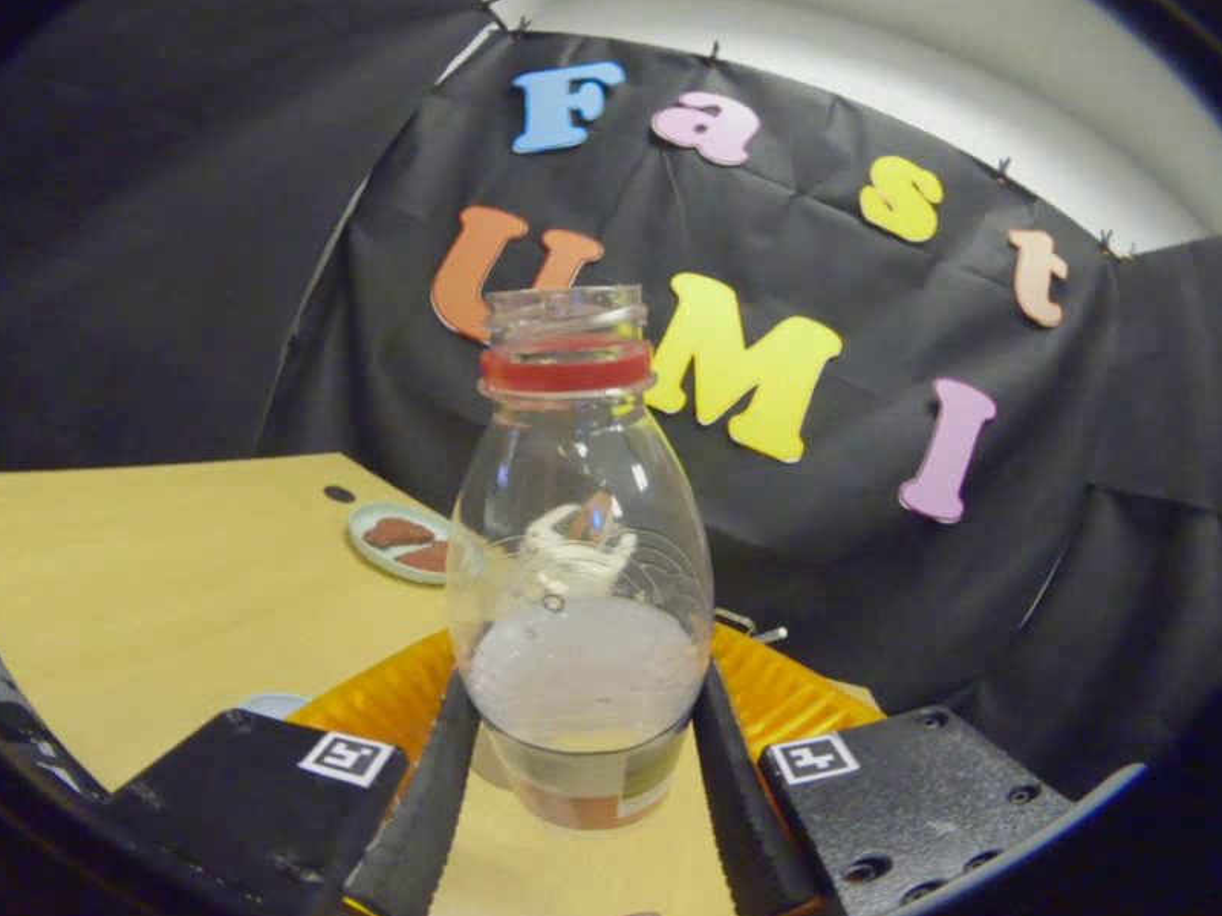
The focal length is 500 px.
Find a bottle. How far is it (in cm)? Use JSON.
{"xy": [578, 563], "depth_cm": 8.9}
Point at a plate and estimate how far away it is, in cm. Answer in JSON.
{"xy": [367, 514], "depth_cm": 70.2}
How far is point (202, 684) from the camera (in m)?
0.291
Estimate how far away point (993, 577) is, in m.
0.708
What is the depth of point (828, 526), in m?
0.783
